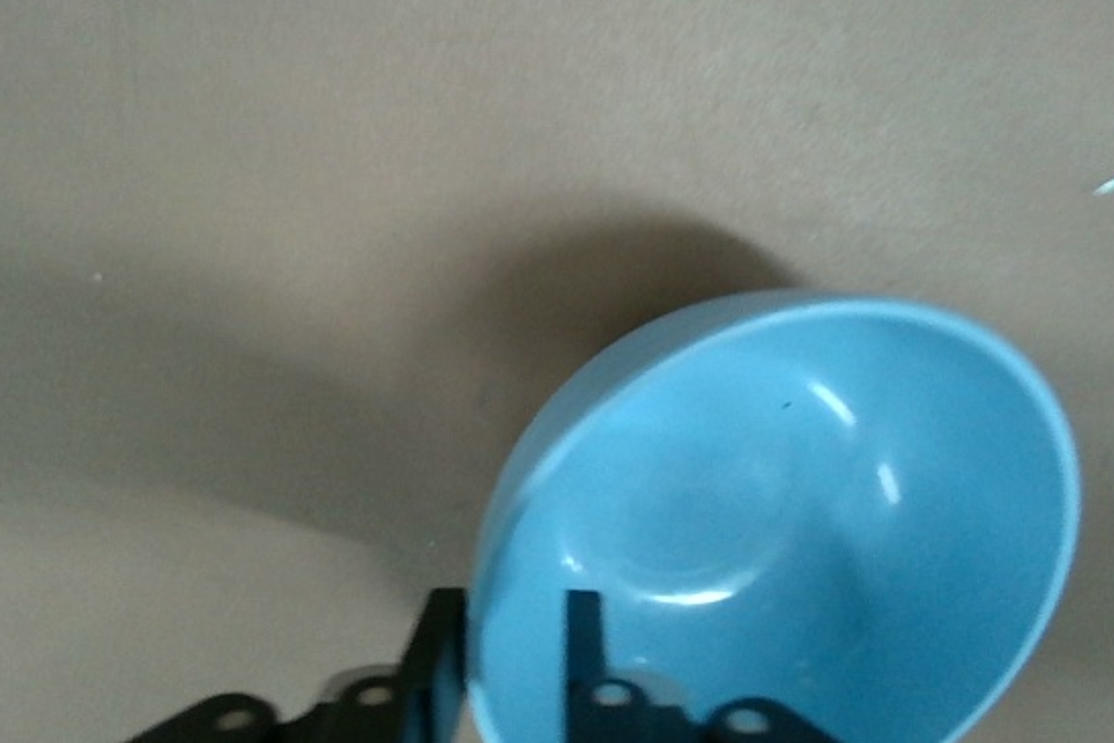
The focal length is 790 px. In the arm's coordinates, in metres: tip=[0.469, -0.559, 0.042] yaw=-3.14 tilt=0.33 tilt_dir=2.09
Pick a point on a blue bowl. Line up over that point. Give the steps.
Blue bowl: at (813, 494)
Going straight down, the gripper lands at: (513, 669)
Error right in the picture: about 0.082 m
Error up in the picture: about 0.012 m
Picture right, in the arm's axes = (cos(yaw), sin(yaw)) = (cos(-3.14), sin(-3.14)) = (-1.000, -0.002)
Picture up, in the arm's axes = (-sin(yaw), cos(yaw)) = (0.002, -1.000)
Move = error right * picture right + error up * picture up = 0.082 * (-1.000, -0.002) + 0.012 * (0.002, -1.000) = (-0.082, -0.012) m
Target = tip + move = (0.469, -0.559) + (-0.082, -0.012) = (0.387, -0.571) m
Length of the move = sqrt((-0.082)^2 + (-0.012)^2) = 0.083 m
Lined up already (within 0.02 m)? 0.083 >= 0.02, so no
